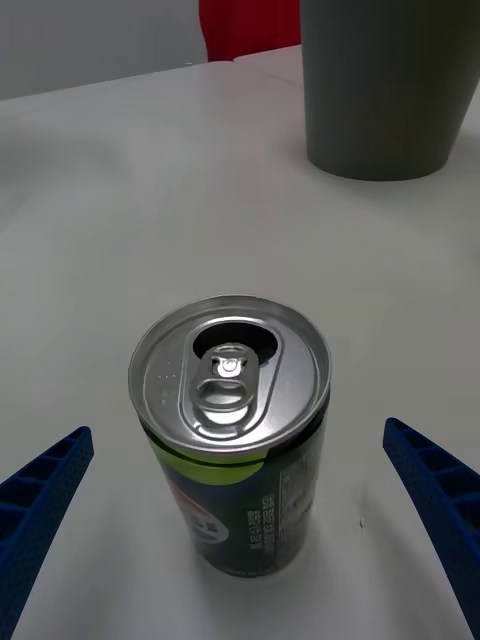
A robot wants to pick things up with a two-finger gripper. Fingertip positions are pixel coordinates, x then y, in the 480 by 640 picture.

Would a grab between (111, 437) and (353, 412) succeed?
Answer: Yes

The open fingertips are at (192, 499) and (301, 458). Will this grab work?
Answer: No

